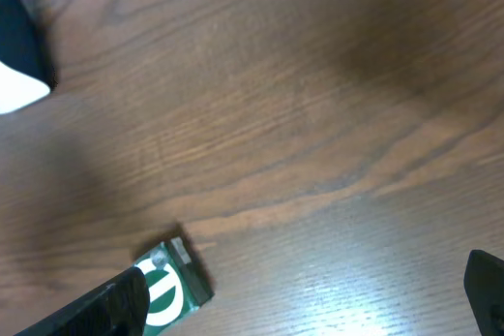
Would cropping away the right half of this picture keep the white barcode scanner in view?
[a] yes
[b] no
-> a
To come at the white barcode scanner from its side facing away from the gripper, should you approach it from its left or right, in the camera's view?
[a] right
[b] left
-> b
